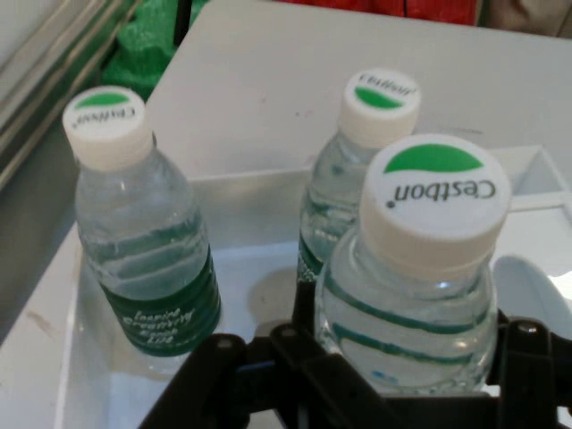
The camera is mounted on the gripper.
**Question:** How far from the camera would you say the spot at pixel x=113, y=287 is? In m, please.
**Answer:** 0.259 metres

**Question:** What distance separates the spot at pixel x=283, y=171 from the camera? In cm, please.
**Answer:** 34.2 centimetres

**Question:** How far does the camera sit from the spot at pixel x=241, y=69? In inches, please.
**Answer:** 21.3 inches

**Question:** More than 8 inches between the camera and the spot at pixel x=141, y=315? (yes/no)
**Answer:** Yes

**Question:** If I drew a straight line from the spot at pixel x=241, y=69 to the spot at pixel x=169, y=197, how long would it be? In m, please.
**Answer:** 0.333 metres

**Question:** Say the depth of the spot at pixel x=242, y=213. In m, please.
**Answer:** 0.366 metres

